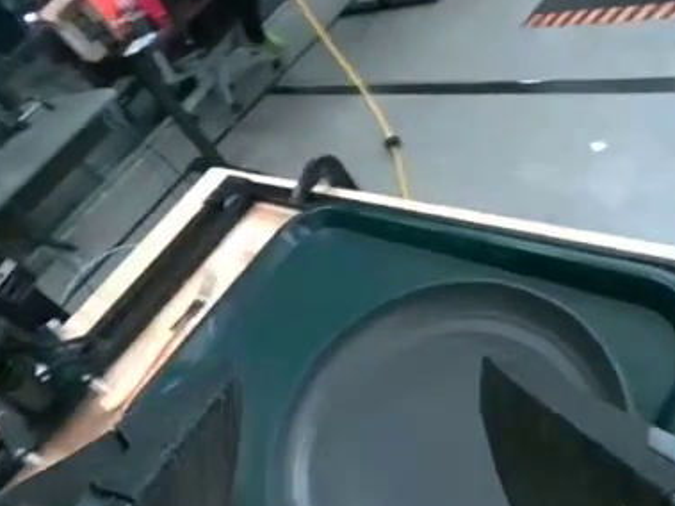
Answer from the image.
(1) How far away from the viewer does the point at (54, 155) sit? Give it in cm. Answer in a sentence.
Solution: The depth of the point at (54, 155) is 99.2 centimetres.
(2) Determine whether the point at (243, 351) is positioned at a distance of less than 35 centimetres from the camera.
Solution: no
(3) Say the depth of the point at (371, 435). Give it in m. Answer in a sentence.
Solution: The estimated depth of the point at (371, 435) from the camera is 0.435 metres.
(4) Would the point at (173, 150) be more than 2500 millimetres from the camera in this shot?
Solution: yes
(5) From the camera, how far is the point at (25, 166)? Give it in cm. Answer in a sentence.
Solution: In camera coordinates, the point at (25, 166) has a depth of 100.3 centimetres.
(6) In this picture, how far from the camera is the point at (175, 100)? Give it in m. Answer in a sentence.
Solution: The estimated depth of the point at (175, 100) from the camera is 2.764 metres.
